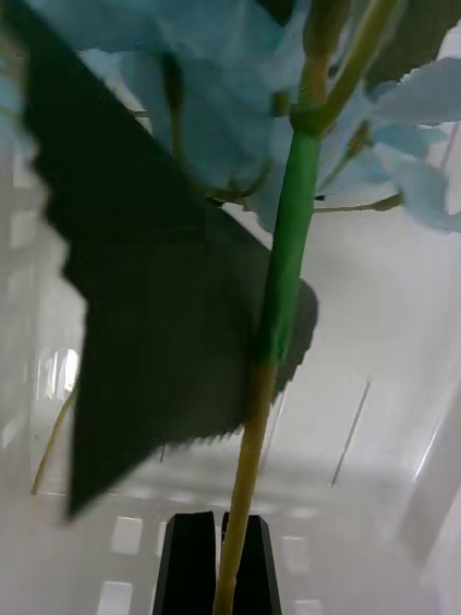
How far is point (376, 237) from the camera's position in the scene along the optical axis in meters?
0.218

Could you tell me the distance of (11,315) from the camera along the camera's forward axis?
198 millimetres

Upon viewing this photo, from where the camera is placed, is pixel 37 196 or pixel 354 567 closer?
pixel 37 196

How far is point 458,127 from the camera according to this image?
0.671 ft

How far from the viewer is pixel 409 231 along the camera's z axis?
21.9 cm

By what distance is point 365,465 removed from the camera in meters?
0.263

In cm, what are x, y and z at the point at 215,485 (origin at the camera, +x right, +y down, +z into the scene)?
(-0.9, 10.9, 25.9)

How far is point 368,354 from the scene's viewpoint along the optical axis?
23.9cm

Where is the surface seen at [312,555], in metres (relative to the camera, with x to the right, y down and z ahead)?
(0.049, 0.148, 0.252)

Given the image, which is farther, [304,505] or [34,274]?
[304,505]

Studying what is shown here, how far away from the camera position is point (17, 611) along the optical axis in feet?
0.644

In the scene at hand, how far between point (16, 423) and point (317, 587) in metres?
0.188

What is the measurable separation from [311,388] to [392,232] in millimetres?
95

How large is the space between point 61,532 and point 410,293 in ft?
0.762

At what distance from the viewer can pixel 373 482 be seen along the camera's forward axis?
0.877 ft

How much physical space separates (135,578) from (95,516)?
4.3 cm

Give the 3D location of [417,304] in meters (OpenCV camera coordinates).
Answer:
(0.101, -0.001, 0.232)

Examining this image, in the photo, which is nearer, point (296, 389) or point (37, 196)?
point (37, 196)

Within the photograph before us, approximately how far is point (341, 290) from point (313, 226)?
0.038 meters

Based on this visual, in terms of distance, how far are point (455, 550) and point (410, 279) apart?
0.540 ft

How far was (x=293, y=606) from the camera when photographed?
0.731 feet
